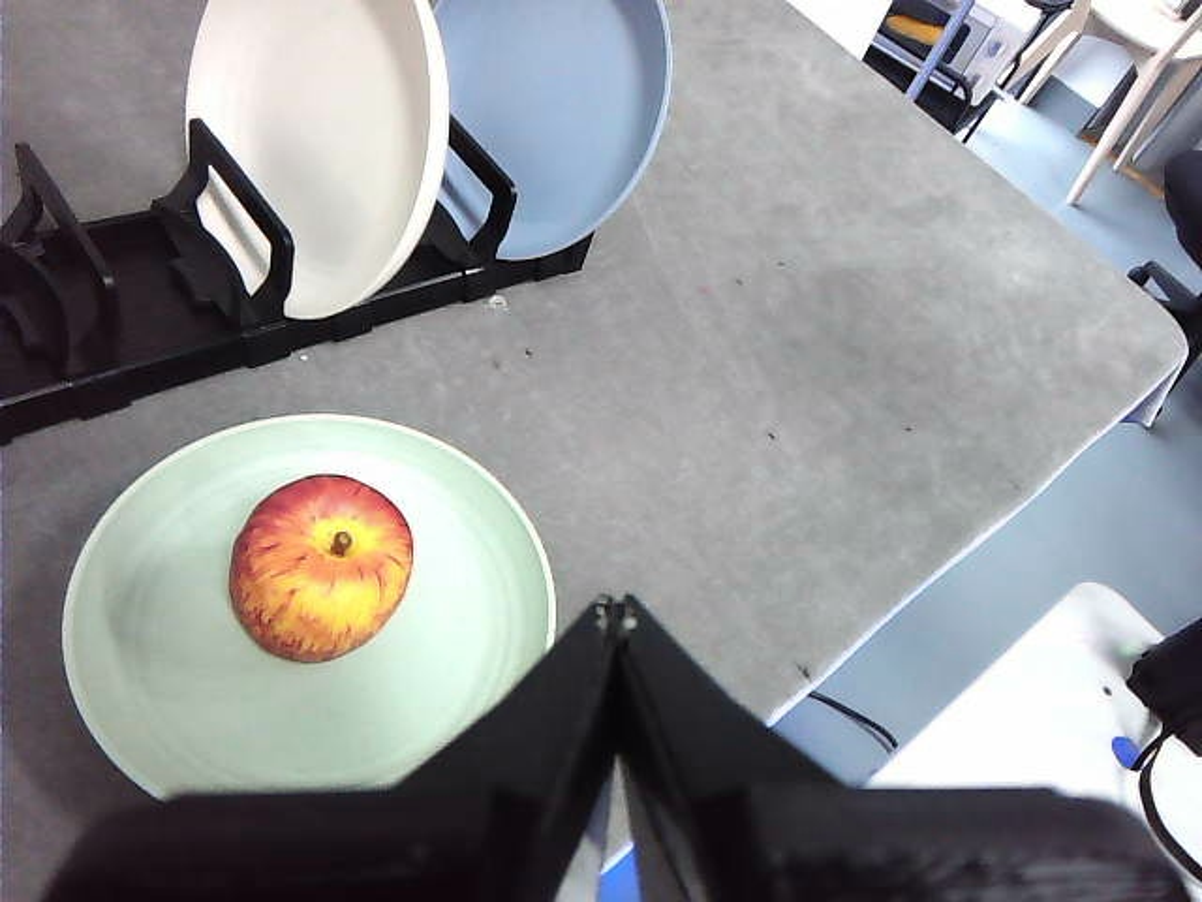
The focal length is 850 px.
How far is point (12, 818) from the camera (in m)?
0.31
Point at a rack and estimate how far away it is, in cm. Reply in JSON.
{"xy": [113, 311], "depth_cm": 38.6}
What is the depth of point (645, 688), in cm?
9.9
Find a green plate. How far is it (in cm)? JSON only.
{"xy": [153, 658], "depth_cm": 35.3}
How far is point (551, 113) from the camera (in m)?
0.54
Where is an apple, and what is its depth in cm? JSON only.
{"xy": [322, 568], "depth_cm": 33.1}
